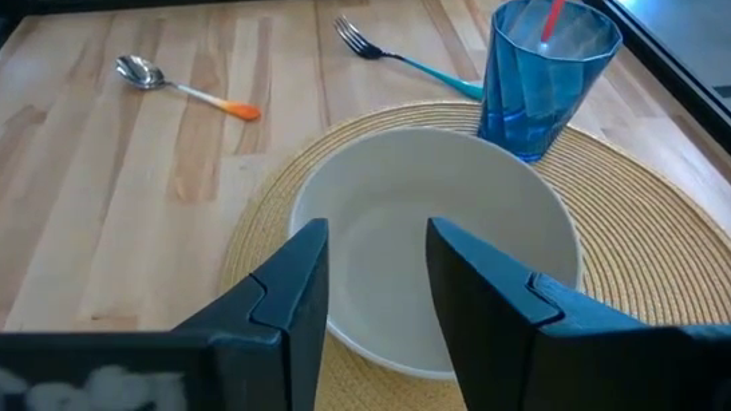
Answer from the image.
Prompt: To get my fingers lined up with the bowl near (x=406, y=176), which way and how far do I move sideways? Use a full sentence.
Response: Laterally, the bowl lies away from the gripper tips by 35 mm to the right.

Prompt: Quick one: in the hand's frame, is the blue cup up or down from the tool line, and how far? Use a full sentence.
Response: On the wrist cam picture, the blue cup is away from where the fingers aim, vertically, by 11 mm up.

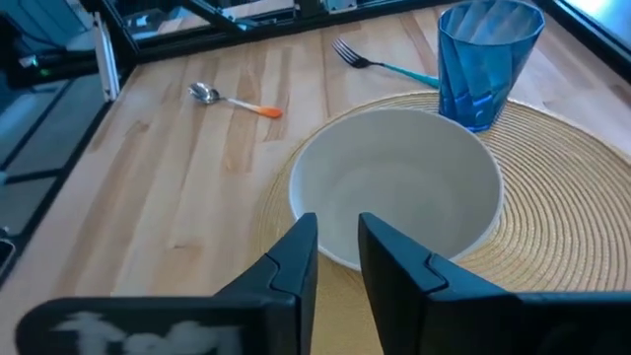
Prompt: To get my fingers lined up with the teal handle, which way and how far do I move sideways? Use a full sentence.
Response: Laterally, the teal handle lies away from the gripper tips by 140 mm to the right.

Prompt: Quick one: in the hand's frame, is the spoon up or down from the tool line, and how far? Use a full sentence.
Response: On the wrist cam picture, the spoon is away from where the fingers aim, vertically, by 4 mm up.

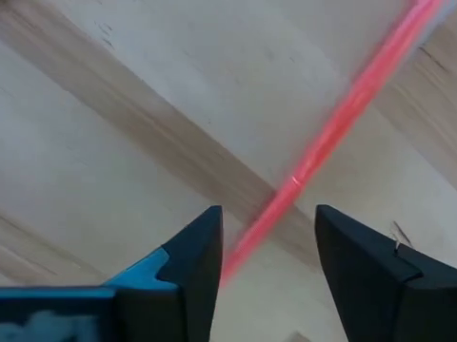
Prompt: To get my fingers lined up with the thin red straw, which way and how far do I move sideways? Use a full sentence.
Response: Laterally, the thin red straw lies away from the gripper tips by 38 mm to the right.

Prompt: Quick one: in the hand's frame, is the thin red straw up or down from the tool line, and how far? Use a full sentence.
Response: On the wrist cam picture, the thin red straw is away from where the fingers aim, vertically, by 56 mm up.

